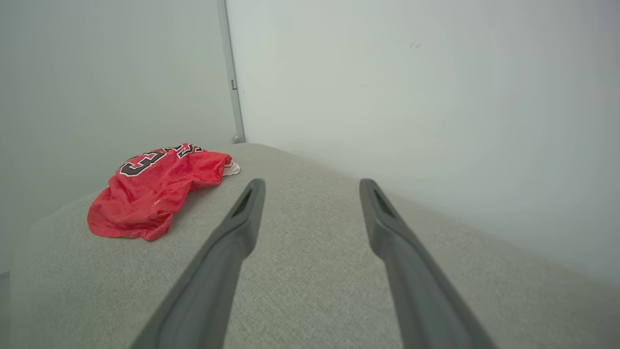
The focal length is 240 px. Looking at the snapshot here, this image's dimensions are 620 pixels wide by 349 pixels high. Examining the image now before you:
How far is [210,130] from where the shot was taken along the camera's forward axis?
0.92 m

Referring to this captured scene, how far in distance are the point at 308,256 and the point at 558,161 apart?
1.515ft

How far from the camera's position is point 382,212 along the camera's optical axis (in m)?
0.09

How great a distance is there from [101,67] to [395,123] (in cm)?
78.4

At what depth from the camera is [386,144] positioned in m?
0.60

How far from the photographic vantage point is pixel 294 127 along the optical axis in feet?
2.63

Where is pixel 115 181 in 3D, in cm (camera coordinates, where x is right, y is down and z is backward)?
(-34.9, 1.8, -41.6)

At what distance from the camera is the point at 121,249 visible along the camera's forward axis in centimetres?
31.3

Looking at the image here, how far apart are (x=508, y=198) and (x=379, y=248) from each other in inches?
20.87

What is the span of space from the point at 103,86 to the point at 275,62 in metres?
0.49

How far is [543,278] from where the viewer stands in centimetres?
27.9

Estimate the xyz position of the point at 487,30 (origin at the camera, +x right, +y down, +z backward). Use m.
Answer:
(0.313, -0.246, -0.400)

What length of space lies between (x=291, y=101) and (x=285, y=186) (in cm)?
41.4

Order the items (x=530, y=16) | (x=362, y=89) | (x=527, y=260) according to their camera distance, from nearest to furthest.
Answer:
(x=527, y=260) < (x=530, y=16) < (x=362, y=89)

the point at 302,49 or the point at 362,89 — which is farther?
the point at 302,49

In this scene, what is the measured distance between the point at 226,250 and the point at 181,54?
876 millimetres

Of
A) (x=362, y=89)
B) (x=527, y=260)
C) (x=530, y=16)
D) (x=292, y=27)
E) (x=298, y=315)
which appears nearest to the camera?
(x=298, y=315)

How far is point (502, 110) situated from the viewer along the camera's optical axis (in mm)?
421

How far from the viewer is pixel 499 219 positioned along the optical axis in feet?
1.58

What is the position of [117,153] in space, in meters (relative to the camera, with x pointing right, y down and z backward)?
(-0.583, -0.054, -0.706)

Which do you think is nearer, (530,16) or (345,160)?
(530,16)

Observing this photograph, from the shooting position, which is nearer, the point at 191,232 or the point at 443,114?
the point at 191,232

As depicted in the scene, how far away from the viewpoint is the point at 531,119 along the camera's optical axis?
398 millimetres
